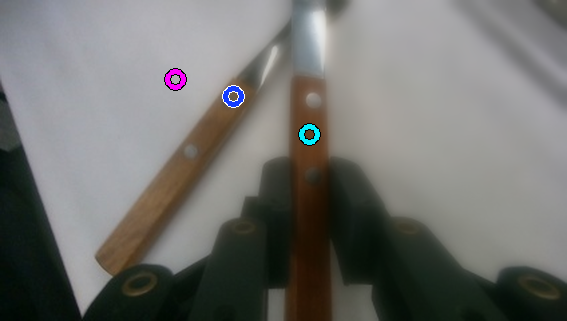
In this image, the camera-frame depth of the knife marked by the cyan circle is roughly 9 centimetres.
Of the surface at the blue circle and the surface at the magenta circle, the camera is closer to the surface at the blue circle.
